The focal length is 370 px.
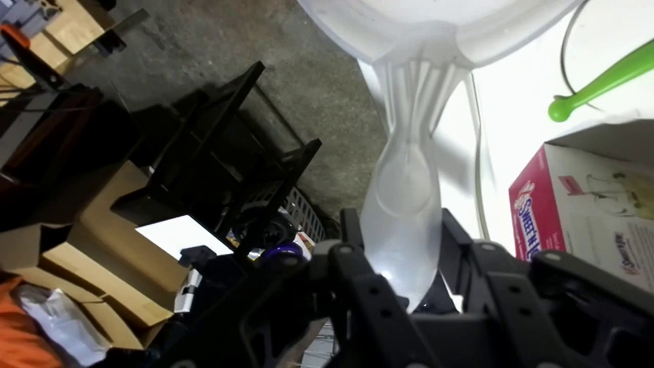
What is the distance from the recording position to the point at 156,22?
1378 mm

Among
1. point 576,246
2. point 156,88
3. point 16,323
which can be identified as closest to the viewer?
point 576,246

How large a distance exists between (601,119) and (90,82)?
6.341ft

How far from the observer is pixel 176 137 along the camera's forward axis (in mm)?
1486

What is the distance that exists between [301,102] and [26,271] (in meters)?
1.036

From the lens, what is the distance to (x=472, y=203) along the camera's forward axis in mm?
446

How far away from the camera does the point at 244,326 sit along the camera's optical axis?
3.54 inches

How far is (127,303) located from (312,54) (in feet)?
3.468

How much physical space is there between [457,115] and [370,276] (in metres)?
0.298

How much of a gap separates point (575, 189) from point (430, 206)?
21.7 centimetres

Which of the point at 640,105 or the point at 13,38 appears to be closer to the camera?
the point at 640,105

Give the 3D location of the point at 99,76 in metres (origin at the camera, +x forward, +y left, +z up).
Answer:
(1.640, 1.008, 0.483)

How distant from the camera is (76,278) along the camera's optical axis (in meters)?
1.175

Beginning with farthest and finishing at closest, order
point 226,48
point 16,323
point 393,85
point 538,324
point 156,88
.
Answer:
point 156,88 → point 226,48 → point 16,323 → point 393,85 → point 538,324

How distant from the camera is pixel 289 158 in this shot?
1.702 metres

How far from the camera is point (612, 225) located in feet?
0.905

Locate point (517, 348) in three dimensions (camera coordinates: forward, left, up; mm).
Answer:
(75, -37, -32)

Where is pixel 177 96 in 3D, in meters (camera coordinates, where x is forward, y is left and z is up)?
(1.604, 0.652, 0.387)

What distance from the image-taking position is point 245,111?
1570 millimetres

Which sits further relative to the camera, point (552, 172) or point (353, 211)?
point (552, 172)

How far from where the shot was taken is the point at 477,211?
44.0cm

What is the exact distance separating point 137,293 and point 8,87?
2.499ft
